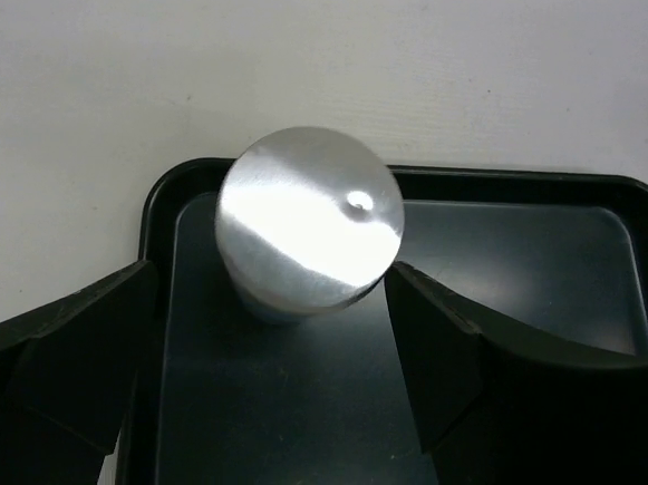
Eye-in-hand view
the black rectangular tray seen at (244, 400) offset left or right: Left: 1.8 cm
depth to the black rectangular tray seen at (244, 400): 25.6 cm
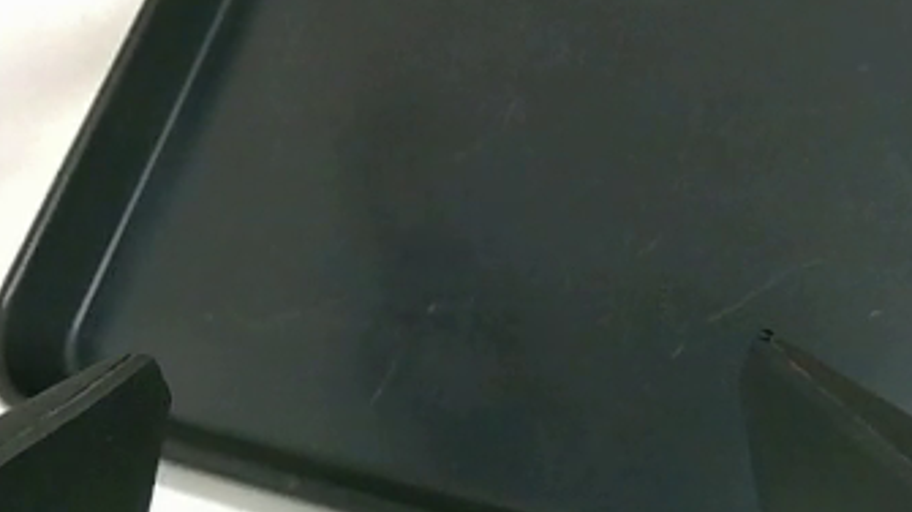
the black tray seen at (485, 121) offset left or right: Right: 0.6 cm
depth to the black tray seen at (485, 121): 34.6 cm
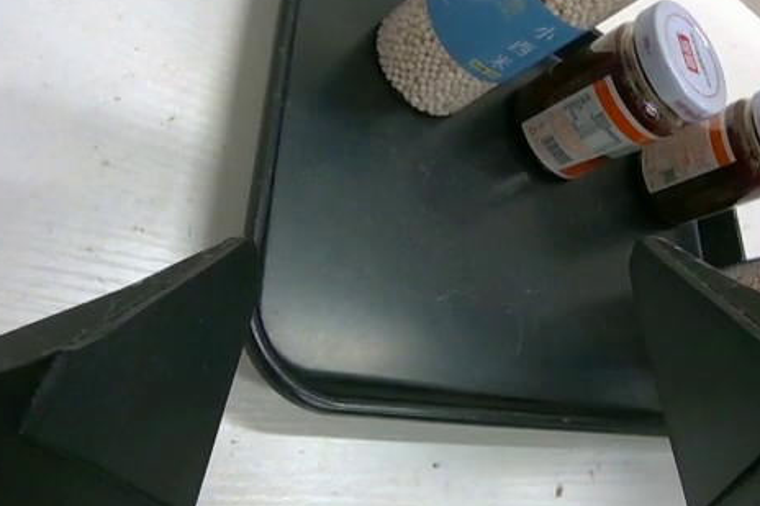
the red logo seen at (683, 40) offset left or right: Right: 11.1 cm
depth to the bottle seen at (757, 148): 36.2 cm
